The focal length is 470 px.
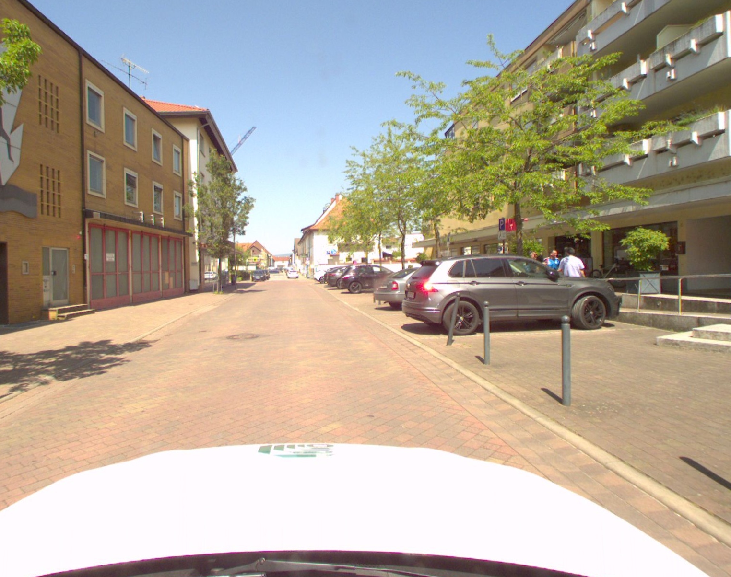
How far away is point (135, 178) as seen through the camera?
2079 centimetres

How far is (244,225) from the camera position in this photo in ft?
94.3

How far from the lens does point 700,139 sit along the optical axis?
15432 mm

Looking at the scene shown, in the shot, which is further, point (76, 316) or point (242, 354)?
point (76, 316)

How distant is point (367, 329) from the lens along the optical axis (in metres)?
11.4

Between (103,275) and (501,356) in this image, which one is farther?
(103,275)

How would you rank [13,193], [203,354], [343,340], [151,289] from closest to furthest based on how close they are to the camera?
[203,354] → [343,340] → [13,193] → [151,289]

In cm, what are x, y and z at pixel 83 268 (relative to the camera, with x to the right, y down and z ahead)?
(-1082, -72, 1621)

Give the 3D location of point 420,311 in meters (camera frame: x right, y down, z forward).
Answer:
(1.04, 0.47, 10.00)

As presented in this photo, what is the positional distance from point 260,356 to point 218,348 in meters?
1.26

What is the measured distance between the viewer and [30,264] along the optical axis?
13.2 meters

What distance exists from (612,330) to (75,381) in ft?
33.1

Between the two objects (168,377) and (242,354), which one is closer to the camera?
(168,377)

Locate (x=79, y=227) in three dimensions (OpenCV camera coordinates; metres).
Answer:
(-10.89, -2.28, 16.02)

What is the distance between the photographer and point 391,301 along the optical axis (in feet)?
52.3

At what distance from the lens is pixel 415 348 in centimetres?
879

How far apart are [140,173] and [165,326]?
12.2 m

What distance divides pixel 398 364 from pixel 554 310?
4.54 metres

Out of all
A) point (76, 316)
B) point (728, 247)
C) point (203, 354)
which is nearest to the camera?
point (203, 354)

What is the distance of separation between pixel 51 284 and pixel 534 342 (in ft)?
48.3

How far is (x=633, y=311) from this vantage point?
13535 mm

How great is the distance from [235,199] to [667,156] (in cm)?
2143

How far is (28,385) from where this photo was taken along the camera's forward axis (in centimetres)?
607
